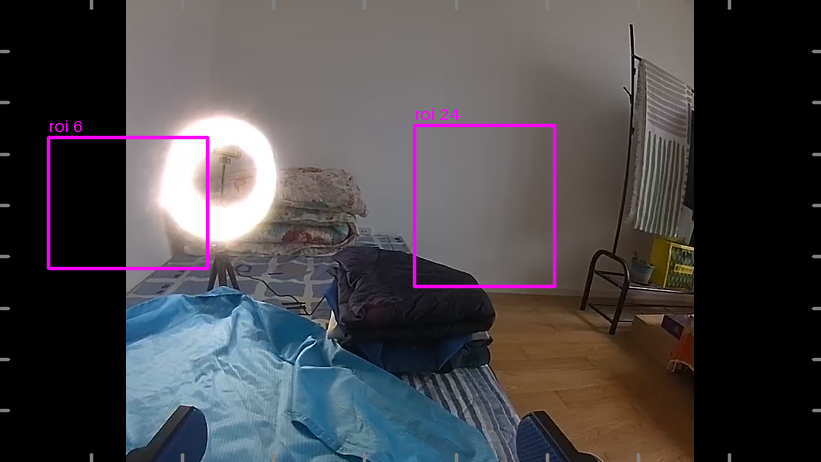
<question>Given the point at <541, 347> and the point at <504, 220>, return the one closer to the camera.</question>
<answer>The point at <541, 347>.</answer>
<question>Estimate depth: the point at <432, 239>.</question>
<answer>Somewhere near 2.10m.</answer>
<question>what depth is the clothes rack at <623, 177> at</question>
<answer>2.25m.</answer>
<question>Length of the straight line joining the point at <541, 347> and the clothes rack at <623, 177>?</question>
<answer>approx 1.34m</answer>
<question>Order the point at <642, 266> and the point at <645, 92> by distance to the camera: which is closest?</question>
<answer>The closer one is the point at <645, 92>.</answer>
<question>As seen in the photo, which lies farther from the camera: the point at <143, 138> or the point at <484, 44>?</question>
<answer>The point at <484, 44>, I'd say.</answer>
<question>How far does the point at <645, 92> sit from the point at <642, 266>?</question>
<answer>~1.07m</answer>
